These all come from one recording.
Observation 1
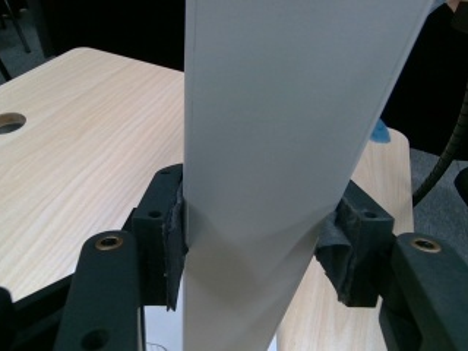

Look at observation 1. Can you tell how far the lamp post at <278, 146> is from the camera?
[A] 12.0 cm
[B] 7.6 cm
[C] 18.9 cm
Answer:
[B] 7.6 cm
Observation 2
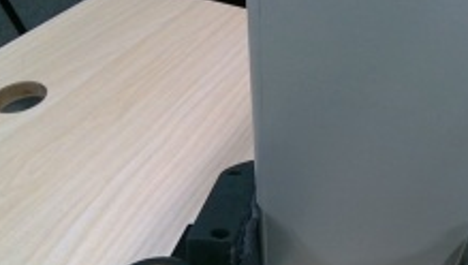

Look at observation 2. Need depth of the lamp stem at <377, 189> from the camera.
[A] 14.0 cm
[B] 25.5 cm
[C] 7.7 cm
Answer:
[C] 7.7 cm
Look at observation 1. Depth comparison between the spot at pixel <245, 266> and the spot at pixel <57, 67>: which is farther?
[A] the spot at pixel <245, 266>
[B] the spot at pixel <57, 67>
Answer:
[B] the spot at pixel <57, 67>
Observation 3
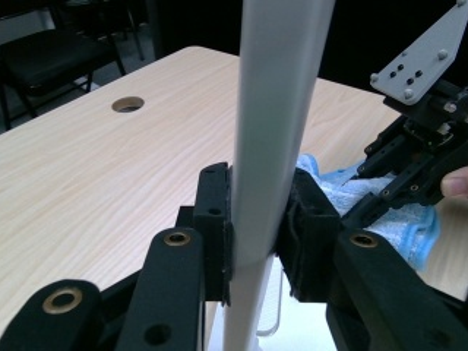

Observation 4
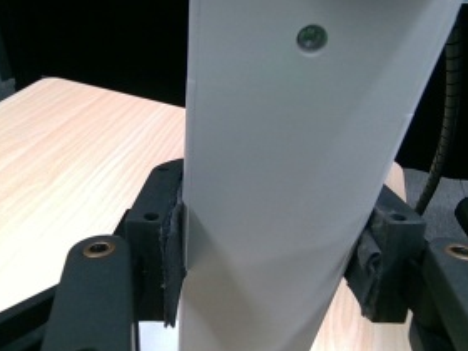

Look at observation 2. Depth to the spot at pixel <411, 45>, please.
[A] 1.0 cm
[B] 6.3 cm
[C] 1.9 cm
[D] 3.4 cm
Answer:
[B] 6.3 cm
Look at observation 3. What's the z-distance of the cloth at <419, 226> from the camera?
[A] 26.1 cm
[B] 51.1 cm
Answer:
[A] 26.1 cm
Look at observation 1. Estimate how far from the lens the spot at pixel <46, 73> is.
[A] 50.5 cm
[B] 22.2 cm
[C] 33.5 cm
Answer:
[A] 50.5 cm
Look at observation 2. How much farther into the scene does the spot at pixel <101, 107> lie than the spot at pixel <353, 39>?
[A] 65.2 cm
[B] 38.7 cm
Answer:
[B] 38.7 cm
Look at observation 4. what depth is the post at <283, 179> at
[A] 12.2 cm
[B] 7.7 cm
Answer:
[B] 7.7 cm
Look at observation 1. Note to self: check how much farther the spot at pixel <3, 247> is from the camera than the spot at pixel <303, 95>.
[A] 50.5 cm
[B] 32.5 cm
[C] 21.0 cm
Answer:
[C] 21.0 cm
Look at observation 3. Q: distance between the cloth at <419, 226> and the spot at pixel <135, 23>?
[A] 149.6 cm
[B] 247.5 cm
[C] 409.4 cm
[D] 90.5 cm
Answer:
[B] 247.5 cm
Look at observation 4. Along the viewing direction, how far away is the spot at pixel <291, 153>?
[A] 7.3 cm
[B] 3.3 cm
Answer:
[A] 7.3 cm
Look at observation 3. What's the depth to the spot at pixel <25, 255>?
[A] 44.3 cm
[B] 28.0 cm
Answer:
[B] 28.0 cm
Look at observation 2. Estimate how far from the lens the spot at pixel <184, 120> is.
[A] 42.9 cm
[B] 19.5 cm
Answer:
[A] 42.9 cm
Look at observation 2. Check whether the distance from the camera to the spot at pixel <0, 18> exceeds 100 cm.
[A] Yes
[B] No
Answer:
[A] Yes
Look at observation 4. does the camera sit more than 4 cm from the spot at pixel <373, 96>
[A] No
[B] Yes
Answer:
[B] Yes
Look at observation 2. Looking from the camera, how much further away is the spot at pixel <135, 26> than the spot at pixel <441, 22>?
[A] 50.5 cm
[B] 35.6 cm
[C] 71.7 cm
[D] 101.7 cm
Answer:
[A] 50.5 cm
